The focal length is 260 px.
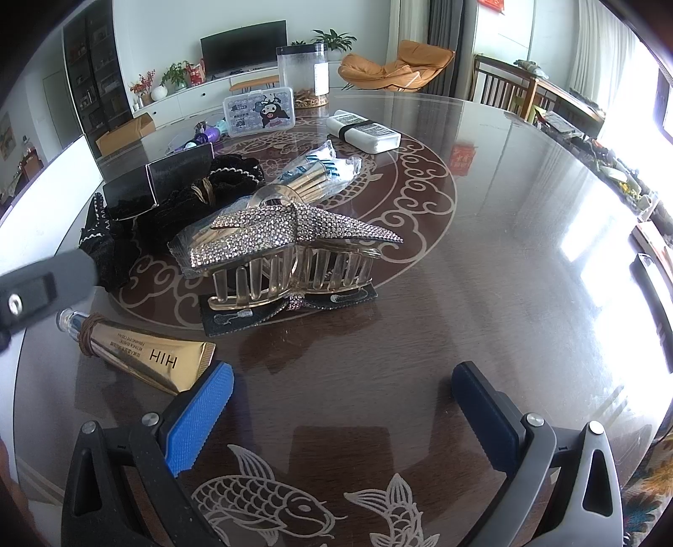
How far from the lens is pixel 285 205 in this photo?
9.8 cm

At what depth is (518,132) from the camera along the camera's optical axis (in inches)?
14.46

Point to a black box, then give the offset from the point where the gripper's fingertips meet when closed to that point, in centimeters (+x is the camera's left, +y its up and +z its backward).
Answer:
[156, 183], offset (12.9, 11.0, -0.7)

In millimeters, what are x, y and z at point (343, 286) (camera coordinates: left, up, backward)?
(-2, 1, -128)

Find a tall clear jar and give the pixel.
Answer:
(302,76)

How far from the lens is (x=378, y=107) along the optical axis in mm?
358

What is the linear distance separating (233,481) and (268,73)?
295.6 cm

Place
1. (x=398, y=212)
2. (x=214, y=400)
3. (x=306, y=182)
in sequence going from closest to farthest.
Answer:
(x=214, y=400), (x=306, y=182), (x=398, y=212)

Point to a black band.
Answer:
(348,127)

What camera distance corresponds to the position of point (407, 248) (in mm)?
162

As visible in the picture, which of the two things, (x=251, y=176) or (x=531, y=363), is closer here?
(x=531, y=363)

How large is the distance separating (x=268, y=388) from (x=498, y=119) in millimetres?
645

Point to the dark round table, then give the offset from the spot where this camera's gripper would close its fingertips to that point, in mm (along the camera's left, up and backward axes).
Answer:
[484, 295], offset (-86, 33, -11)

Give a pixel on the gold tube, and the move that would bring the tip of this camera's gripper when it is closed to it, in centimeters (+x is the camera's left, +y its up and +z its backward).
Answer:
[139,351], offset (11.2, 0.2, 2.1)

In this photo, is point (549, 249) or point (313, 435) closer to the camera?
point (313, 435)

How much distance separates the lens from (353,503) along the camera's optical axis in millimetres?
81

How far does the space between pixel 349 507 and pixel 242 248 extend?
0.11 metres

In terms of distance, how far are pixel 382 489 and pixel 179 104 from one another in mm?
3236

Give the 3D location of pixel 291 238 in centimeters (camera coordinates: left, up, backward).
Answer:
(1.9, 1.9, -9.7)

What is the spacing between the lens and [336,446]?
9.7 cm

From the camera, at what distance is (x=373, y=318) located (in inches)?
5.23

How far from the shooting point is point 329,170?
16.3 cm
